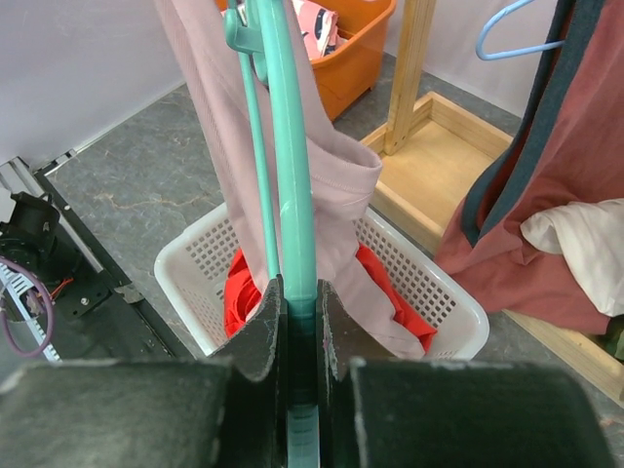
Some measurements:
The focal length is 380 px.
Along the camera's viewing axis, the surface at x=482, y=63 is 0.720 metres out.
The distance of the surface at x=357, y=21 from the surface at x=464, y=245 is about 0.539 metres.
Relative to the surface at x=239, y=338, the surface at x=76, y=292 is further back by 0.488 metres.
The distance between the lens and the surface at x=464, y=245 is 0.451 metres.
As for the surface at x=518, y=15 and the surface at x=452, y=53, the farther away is the surface at x=452, y=53.
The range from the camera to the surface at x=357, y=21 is 0.754 metres.
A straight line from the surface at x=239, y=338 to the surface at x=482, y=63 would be 0.799 metres long.
